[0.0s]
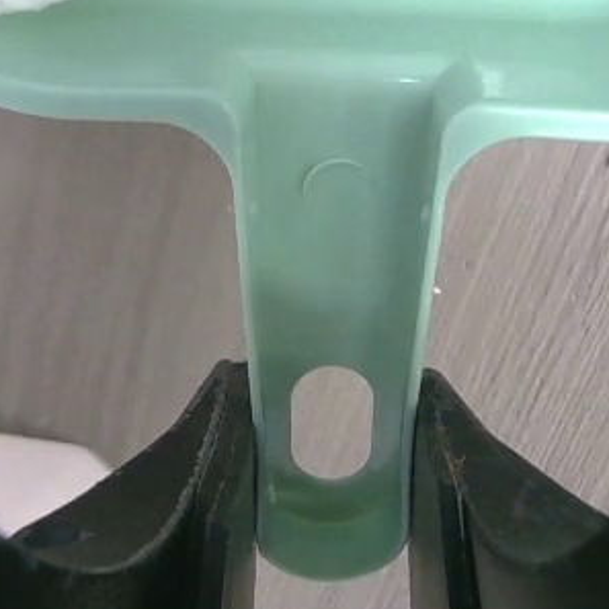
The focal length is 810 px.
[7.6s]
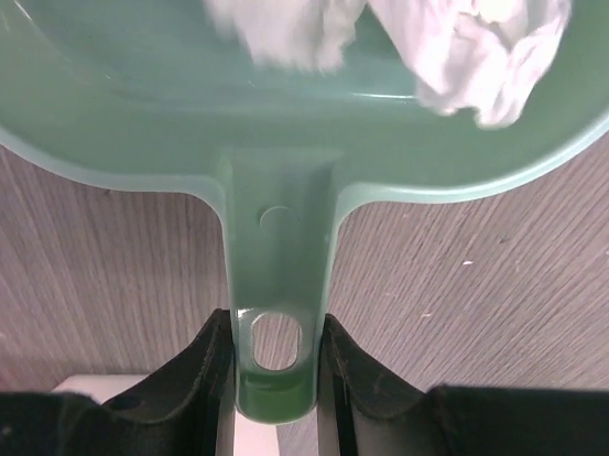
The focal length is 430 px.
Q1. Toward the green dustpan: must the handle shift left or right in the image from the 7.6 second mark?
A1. left

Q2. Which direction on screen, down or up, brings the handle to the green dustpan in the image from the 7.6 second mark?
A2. up

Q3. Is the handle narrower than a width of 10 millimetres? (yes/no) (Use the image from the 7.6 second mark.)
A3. no

